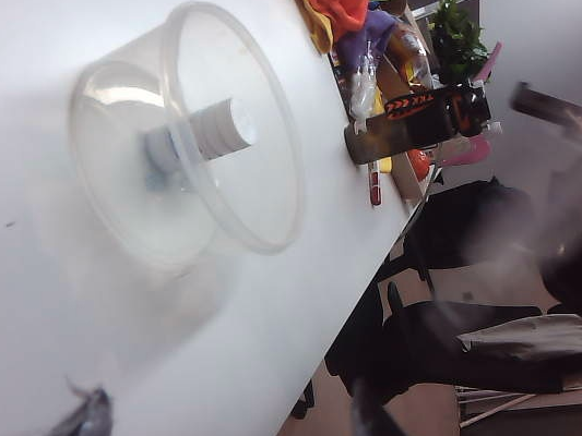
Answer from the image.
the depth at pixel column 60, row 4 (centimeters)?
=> 28 cm.
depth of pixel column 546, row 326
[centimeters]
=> 149 cm.
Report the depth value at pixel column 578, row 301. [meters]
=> 0.41 m.
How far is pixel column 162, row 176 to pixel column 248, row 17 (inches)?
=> 11 in.
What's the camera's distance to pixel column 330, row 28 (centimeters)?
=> 79 cm.
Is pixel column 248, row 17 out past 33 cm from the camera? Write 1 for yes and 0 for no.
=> 1
